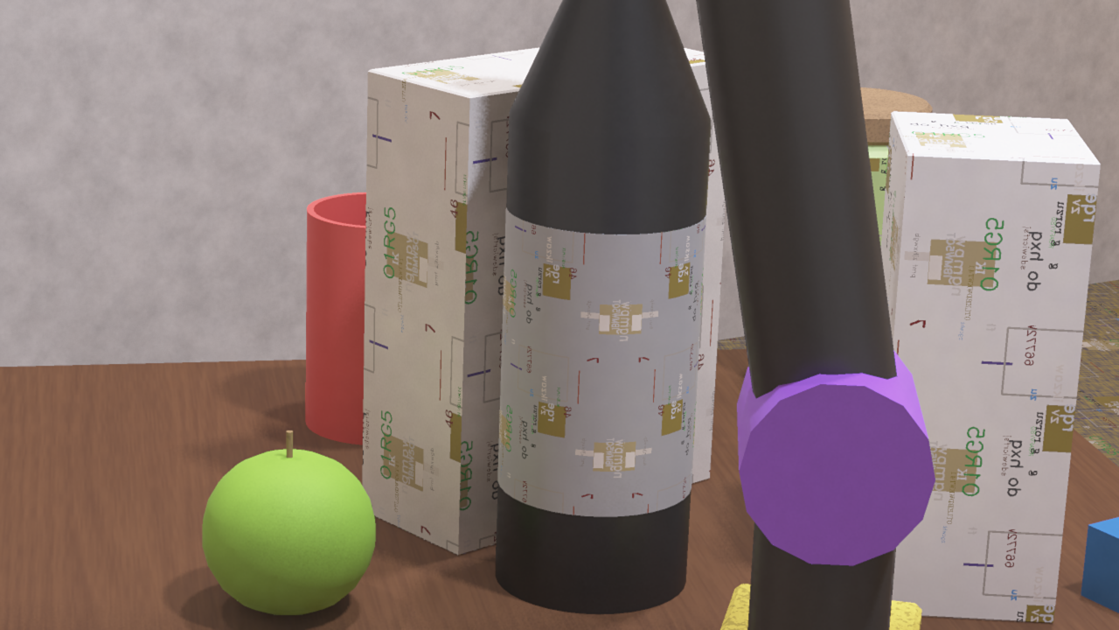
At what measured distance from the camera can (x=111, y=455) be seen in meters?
1.07

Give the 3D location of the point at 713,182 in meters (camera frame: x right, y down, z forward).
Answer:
(0.066, -0.056, 1.023)

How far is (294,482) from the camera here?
886 millimetres

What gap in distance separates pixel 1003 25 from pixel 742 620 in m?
3.80

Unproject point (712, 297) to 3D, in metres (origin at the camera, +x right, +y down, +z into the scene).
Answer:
(0.066, -0.007, 1.040)

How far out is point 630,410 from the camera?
35.40 inches

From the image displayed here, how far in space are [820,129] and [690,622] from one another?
32.0 centimetres

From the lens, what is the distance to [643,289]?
88.7 cm

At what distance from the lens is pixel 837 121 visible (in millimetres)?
646

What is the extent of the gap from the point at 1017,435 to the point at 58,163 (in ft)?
9.40

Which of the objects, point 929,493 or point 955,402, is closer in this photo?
point 929,493

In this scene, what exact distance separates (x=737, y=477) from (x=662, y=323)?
0.19 metres

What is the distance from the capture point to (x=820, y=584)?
679 millimetres

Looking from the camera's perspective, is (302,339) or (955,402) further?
(302,339)

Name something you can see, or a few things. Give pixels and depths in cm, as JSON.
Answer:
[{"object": "box", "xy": [989, 348], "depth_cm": 89.8}]

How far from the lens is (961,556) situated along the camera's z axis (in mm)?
922

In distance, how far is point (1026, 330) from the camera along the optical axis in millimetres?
895

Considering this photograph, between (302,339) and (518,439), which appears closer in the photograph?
(518,439)
